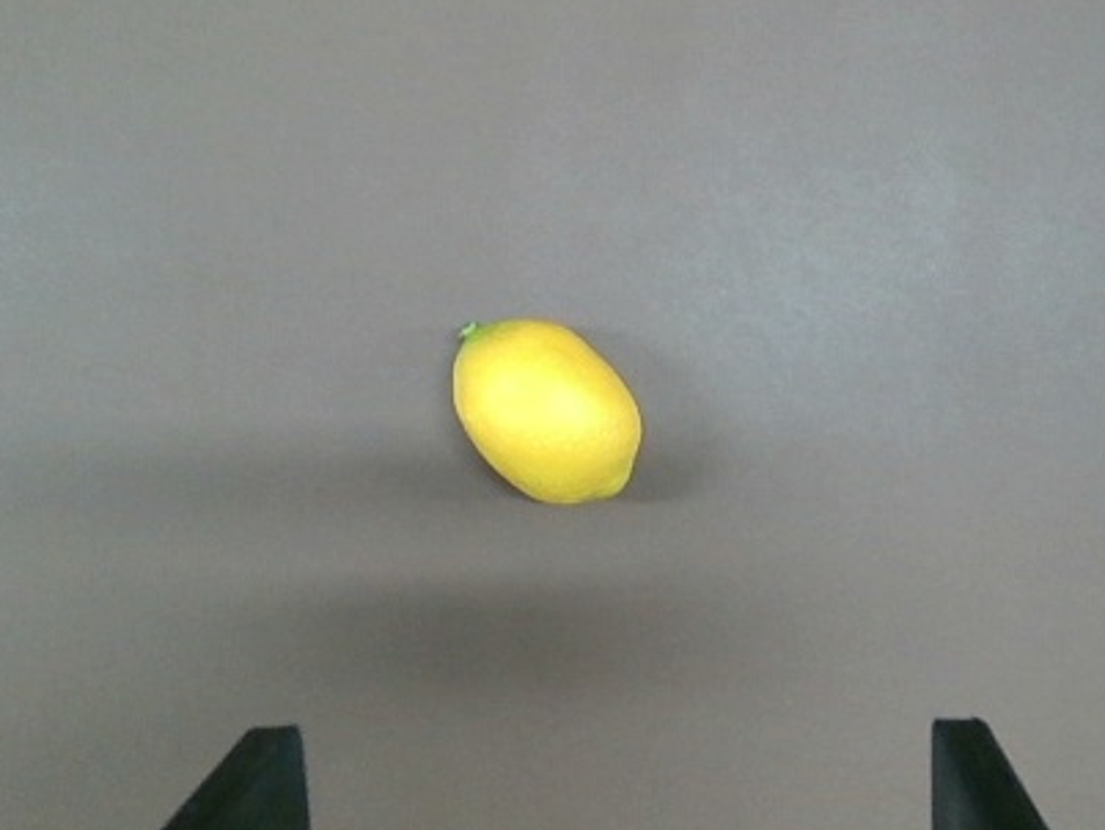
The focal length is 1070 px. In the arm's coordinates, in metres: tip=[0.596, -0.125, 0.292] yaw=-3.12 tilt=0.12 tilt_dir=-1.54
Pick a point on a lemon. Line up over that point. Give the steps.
Lemon: at (553, 419)
Spot straight below the gripper: (660, 491)
Gap right in the picture ≈ -0.040 m
Gap up in the picture ≈ 0.035 m
Picture right, in the arm's axes = (cos(yaw), sin(yaw)) = (cos(-3.12), sin(-3.12)) = (-1.000, -0.022)
Picture up, in the arm's axes = (-sin(yaw), cos(yaw)) = (0.022, -1.000)
Move = gap right * picture right + gap up * picture up = -0.040 * (-1.000, -0.022) + 0.035 * (0.022, -1.000) = (0.041, -0.034) m
New position = tip + move = (0.596, -0.125) + (0.041, -0.034) = (0.637, -0.159) m
Distance to move = sqrt(0.041^2 + (-0.034)^2) = 0.053 m
Lined up before the move (within 0.02 m)? 0.053 >= 0.02, so no
